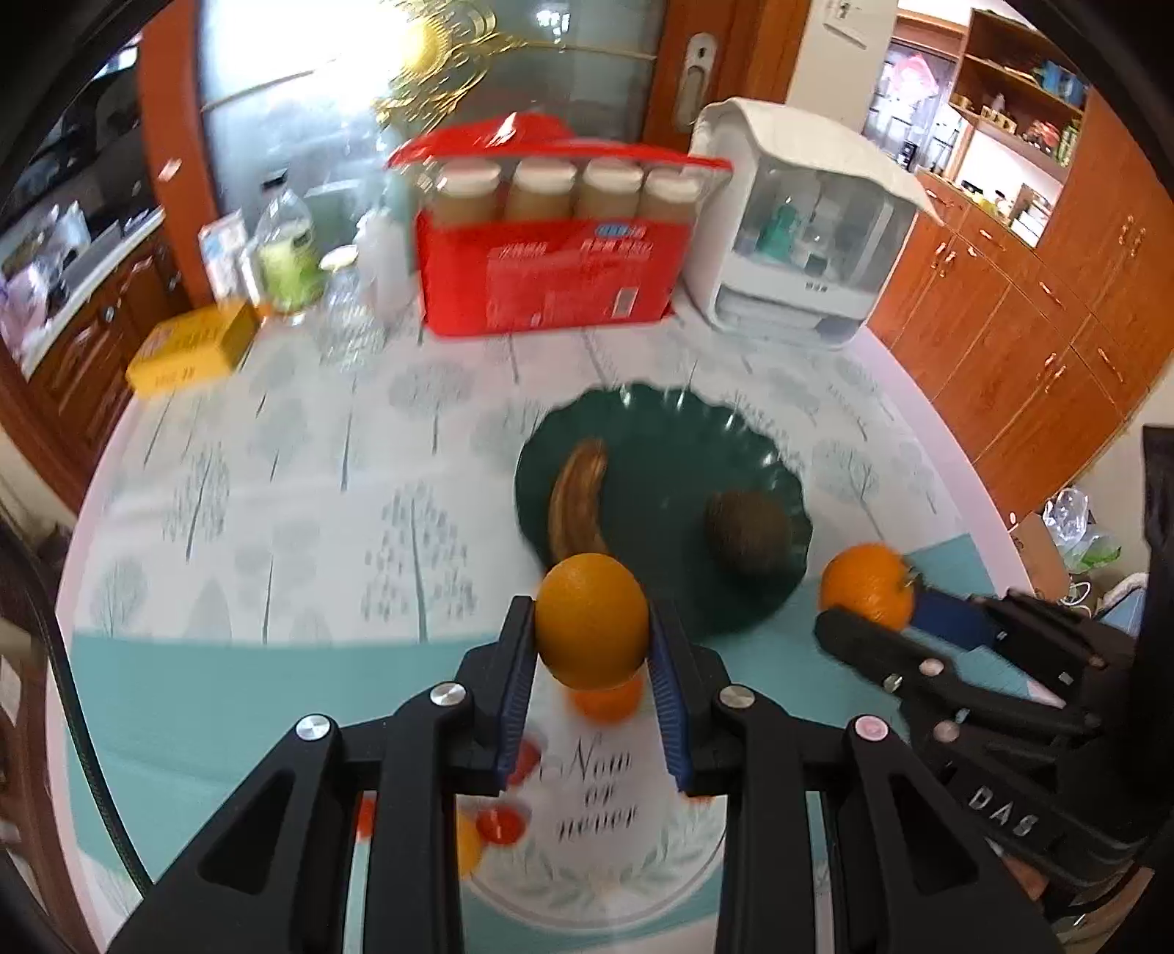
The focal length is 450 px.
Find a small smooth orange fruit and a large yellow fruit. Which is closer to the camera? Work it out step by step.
Small smooth orange fruit: pixel (866, 577), depth ≈ 13.1 cm
Large yellow fruit: pixel (588, 607), depth ≈ 10.5 cm
Comparison: 10.5 < 13.1
Closer: large yellow fruit
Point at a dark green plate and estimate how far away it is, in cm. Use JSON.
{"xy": [674, 448], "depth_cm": 39.0}
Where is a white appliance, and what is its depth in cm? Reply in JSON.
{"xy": [792, 253], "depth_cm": 43.5}
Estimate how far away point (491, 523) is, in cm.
33.7
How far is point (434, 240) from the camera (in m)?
0.341
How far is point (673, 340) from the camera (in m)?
0.500
